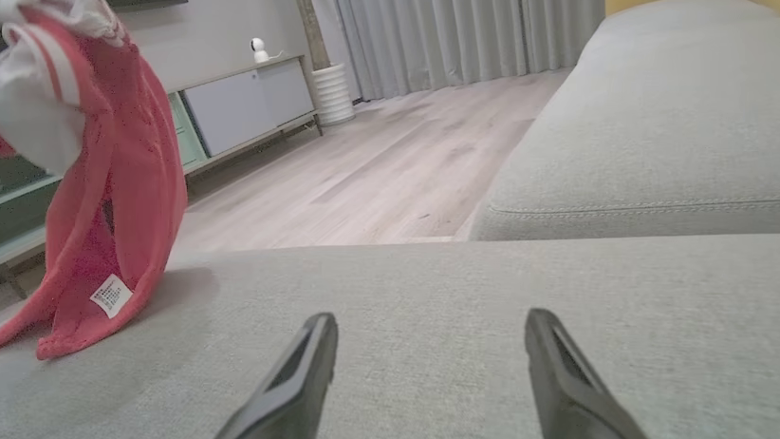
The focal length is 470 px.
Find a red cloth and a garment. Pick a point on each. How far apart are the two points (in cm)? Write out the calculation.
Red cloth: pixel (126, 171), depth ~ 34.0 cm
Garment: pixel (71, 87), depth ~ 27.8 cm
Difference in the image plane ~ 3.6 cm
Depth difference = 34.0 - 27.8 = 6.2 cm
Distance = sqrt(difference in the image plane**2 + depth difference**2) = sqrt(3.6**2 + 6.2**2) = 7.2 cm
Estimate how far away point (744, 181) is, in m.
0.417
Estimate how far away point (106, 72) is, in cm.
31.4
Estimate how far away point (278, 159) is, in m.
2.710
